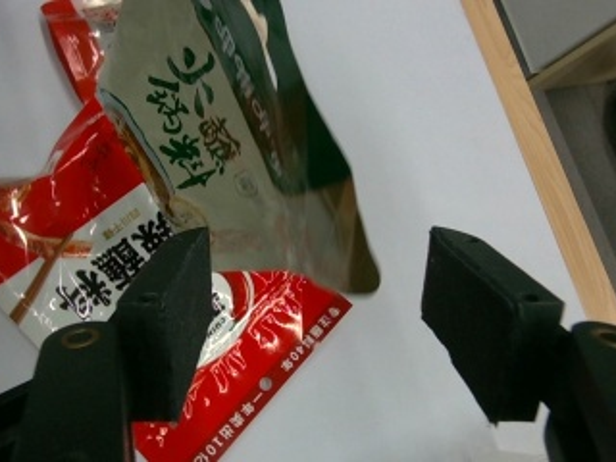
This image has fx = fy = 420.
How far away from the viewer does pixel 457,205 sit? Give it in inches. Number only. 15.1
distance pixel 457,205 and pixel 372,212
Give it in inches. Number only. 3.6
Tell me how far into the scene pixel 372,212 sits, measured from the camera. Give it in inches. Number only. 13.5
